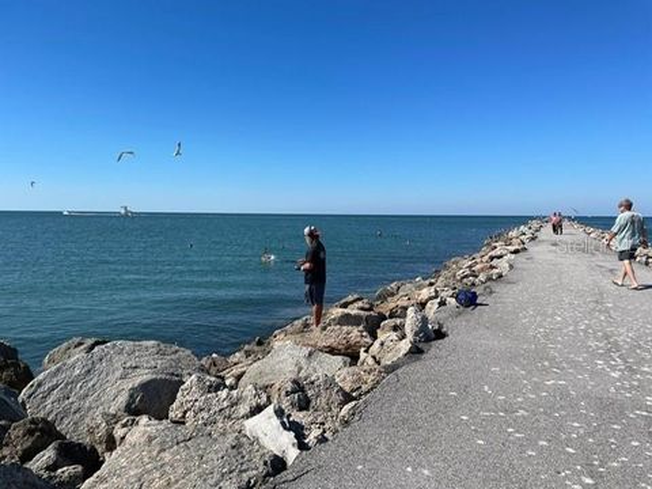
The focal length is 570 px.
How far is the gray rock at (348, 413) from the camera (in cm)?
576.2
